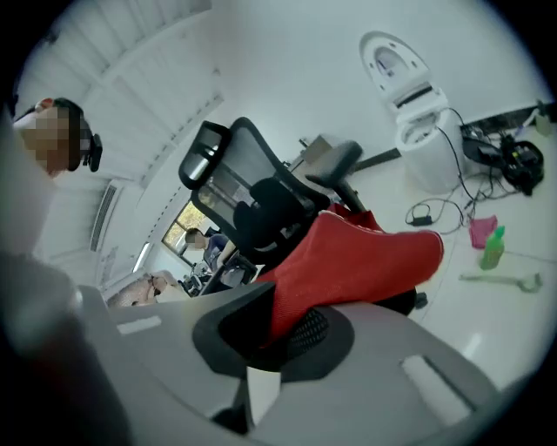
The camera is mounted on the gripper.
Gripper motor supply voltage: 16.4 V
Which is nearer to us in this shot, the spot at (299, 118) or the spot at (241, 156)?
I'd say the spot at (241, 156).
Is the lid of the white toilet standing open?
Yes, the toilet's lid is raised.
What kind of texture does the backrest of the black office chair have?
It has a see-through mesh texture.
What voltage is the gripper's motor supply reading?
The gripper's motor supply reads 16.4 V.
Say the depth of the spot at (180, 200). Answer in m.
Approximately 3.37 m.
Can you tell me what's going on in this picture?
A tilted, fisheye view of a bright white room shows a black office chair with a red cloth on it, a white toilet with cables and a green bottle on the floor nearby, and people off to the left.
